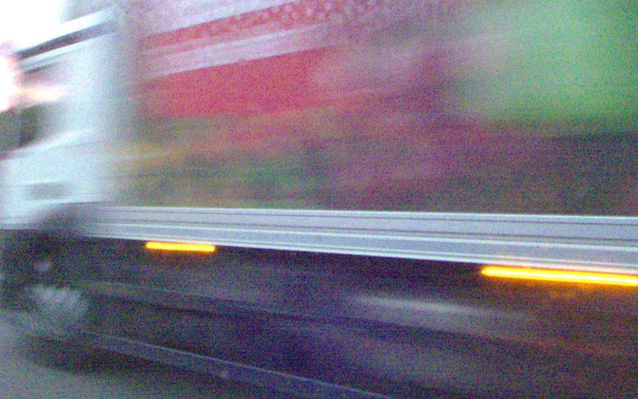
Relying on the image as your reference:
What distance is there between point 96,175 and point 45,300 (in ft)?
4.22

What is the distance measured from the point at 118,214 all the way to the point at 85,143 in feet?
2.60

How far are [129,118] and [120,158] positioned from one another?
1.05 feet

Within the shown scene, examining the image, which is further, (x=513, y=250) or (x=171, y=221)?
(x=171, y=221)

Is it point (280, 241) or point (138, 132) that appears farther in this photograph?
point (138, 132)

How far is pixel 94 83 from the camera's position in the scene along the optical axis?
430 centimetres

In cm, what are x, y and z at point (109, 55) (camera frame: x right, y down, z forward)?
(-176, -116, 423)

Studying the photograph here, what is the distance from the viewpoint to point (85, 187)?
4330 mm

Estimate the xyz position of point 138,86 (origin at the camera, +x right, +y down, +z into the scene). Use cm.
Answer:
(-142, -85, 398)

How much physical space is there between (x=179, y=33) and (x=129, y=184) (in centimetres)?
128

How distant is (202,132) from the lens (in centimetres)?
346

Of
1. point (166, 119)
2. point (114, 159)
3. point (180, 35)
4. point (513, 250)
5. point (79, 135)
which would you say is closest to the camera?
point (513, 250)

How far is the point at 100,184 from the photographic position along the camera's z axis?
13.9ft

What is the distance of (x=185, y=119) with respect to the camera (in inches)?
138

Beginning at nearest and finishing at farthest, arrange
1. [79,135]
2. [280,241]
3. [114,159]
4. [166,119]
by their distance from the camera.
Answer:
[280,241], [166,119], [114,159], [79,135]

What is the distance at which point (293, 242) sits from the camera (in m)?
3.02

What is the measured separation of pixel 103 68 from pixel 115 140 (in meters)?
0.65

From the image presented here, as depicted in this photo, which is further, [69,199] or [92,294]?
[69,199]

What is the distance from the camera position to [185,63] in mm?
3493

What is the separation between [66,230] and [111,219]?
720mm

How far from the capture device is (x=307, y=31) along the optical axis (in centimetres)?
300

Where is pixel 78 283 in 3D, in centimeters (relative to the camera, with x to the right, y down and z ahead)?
(-214, 72, 451)

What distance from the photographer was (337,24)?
2.93 meters
